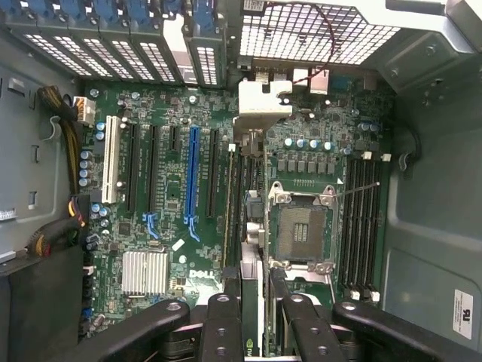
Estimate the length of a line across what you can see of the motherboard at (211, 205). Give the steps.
Physical size ≈ 30.6 cm
Edge pixels: (90, 208), (385, 202)
Size in pixels = sqrt((385 - 90)^2 + (208 - 202)^2) = 295 px
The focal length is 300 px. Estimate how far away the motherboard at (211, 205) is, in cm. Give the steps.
Depth = focal length * physical size / size in pixels = 300 * 30.6 / 295 = 31.1 cm
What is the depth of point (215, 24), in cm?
19.4
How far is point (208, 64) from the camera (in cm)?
24.2
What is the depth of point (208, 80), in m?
0.284
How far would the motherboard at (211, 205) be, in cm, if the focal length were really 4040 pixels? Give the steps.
Depth = focal length * physical size / size in pixels = 4040 * 30.6 / 295 = 419.1 cm
